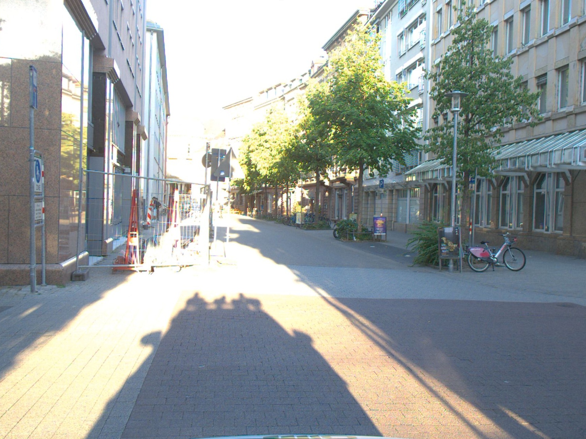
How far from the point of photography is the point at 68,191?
36.9 feet

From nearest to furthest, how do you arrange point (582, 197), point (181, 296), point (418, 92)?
point (181, 296)
point (582, 197)
point (418, 92)

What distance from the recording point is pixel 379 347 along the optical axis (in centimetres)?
698

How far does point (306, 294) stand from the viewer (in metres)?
11.0

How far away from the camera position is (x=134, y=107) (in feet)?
89.3

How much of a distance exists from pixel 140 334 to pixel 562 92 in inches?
816

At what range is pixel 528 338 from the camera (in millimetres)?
7756

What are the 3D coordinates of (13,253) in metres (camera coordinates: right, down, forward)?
(-4.97, 0.57, 10.41)

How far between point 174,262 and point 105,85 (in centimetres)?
639

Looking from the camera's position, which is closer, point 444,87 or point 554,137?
point 444,87

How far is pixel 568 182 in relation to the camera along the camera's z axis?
71.3ft

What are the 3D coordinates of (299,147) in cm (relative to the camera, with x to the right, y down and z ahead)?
(44, -520, 4468)

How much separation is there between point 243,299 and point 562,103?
18000 millimetres

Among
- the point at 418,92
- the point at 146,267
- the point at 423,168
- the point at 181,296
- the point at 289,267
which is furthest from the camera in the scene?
the point at 418,92

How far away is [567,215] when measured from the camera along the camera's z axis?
71.5 ft

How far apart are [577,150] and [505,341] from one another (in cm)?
1341

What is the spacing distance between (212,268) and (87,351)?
7676 mm

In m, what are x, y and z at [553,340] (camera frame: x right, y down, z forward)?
(3.30, 1.46, 7.60)

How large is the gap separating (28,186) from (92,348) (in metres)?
5.09

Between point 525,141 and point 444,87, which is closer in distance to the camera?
point 444,87

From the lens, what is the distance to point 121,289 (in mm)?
10289

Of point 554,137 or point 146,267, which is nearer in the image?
point 146,267

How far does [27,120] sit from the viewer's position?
10386 mm
